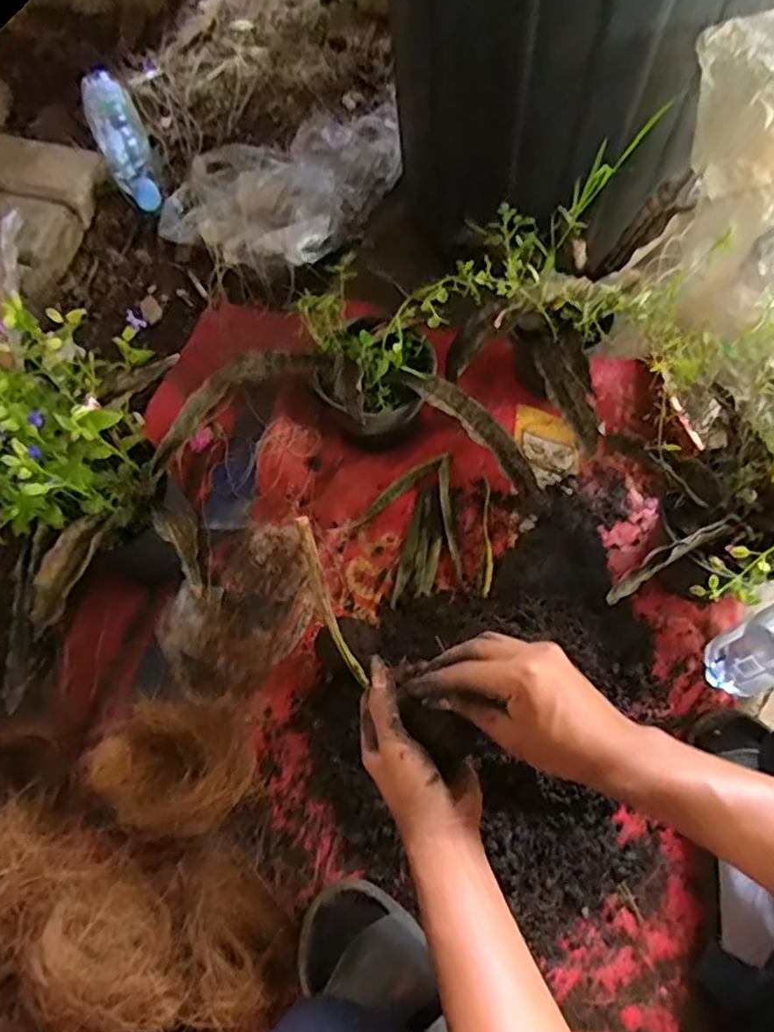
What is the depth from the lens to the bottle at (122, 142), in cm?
87.3
